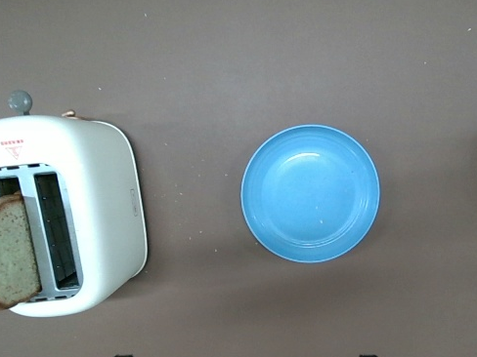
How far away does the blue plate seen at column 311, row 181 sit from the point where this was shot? roughly 21.9 inches
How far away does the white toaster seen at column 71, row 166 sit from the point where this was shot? roughly 15.5 inches
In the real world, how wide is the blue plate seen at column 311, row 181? roughly 7.8 inches
